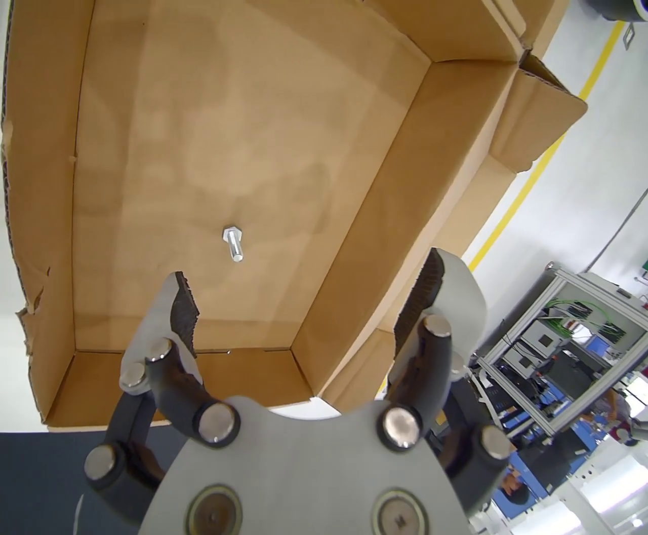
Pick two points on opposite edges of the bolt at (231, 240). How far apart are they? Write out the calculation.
True size ≈ 2.7 cm
Opposite edges: (231, 226), (233, 261)
Size in the image = √((233 - 231)² + (261 - 226)²) = 35 px
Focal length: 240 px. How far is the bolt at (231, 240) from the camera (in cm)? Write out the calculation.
Depth = focal length × true size / size in the image = 240 × 2.7 / 35 = 18.5 cm
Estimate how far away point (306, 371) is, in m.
0.264
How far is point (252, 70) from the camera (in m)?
0.142
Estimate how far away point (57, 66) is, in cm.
9.7
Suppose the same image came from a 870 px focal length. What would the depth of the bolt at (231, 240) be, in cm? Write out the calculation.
Depth = focal length × true size / size in the image = 870 × 2.7 / 35 = 67.1 cm
